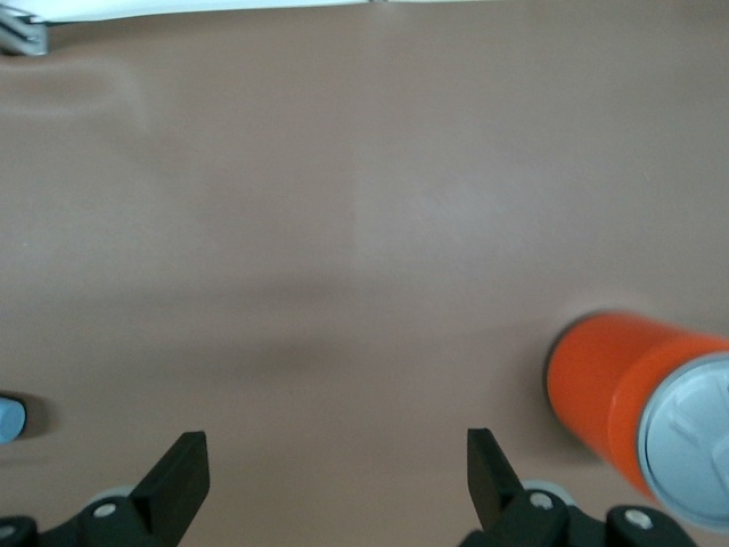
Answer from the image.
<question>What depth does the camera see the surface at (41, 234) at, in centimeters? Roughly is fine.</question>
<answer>61 centimetres</answer>
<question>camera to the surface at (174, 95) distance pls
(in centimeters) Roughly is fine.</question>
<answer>59 centimetres</answer>
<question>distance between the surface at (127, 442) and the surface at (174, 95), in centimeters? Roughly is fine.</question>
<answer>49 centimetres</answer>
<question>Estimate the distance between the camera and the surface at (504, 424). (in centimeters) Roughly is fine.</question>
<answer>61 centimetres</answer>
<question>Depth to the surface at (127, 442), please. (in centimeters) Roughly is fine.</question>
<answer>63 centimetres</answer>
